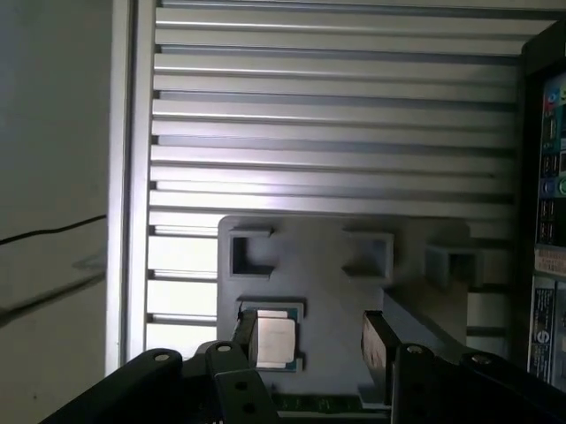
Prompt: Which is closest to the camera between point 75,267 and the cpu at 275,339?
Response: cpu at 275,339

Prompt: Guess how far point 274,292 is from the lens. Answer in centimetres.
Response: 30.2

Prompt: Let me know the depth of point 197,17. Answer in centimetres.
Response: 30.2

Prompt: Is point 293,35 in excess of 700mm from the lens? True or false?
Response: false

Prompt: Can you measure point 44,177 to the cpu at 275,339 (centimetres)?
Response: 119.5

